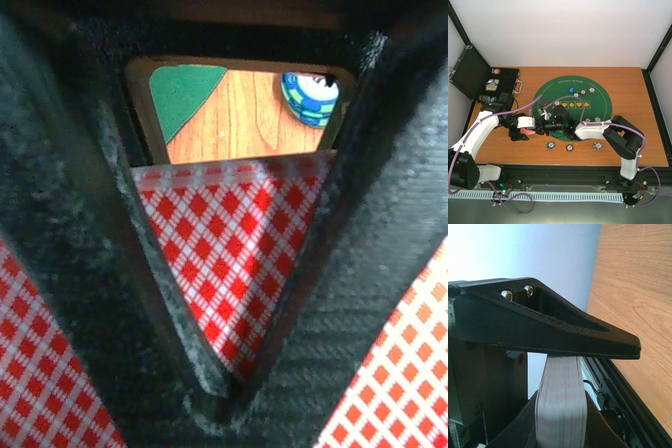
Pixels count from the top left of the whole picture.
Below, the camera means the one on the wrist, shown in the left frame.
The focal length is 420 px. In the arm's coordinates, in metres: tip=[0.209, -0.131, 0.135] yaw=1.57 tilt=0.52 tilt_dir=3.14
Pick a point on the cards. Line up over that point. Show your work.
Cards: pixel (231, 246)
Where the gripper would land: (272, 344)
Error right in the picture ~ -0.005 m
Error up in the picture ~ 0.024 m
Picture right, in the arm's axes = (cos(yaw), sin(yaw)) = (cos(1.57), sin(1.57)) = (0.001, 1.000)
Picture up, in the arm's axes = (-sin(yaw), cos(yaw)) = (-1.000, 0.001)
Move = error right * picture right + error up * picture up = -0.005 * (0.001, 1.000) + 0.024 * (-1.000, 0.001) = (-0.024, -0.005) m
Target = tip + move = (0.209, -0.131) + (-0.024, -0.005) = (0.185, -0.136) m
Distance to move = sqrt((-0.024)**2 + (-0.005)**2) = 0.025 m
Lined up to begin with (within 0.02 m)? 0.025 >= 0.02, so no
